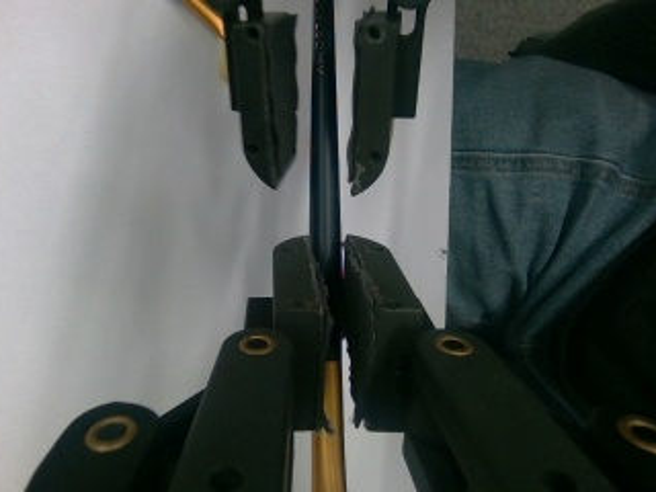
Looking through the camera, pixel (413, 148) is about 0.188 meters away.
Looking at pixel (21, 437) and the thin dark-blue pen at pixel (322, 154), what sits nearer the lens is the thin dark-blue pen at pixel (322, 154).
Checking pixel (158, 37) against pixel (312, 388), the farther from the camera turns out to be pixel (158, 37).
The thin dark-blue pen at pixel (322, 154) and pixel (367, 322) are 0.040 meters apart.
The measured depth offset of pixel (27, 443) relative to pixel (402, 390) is 0.078 meters.
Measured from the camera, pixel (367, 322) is 0.078 meters away.
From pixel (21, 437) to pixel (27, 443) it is 0.003 meters.
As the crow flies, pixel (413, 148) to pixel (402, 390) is 0.130 meters.
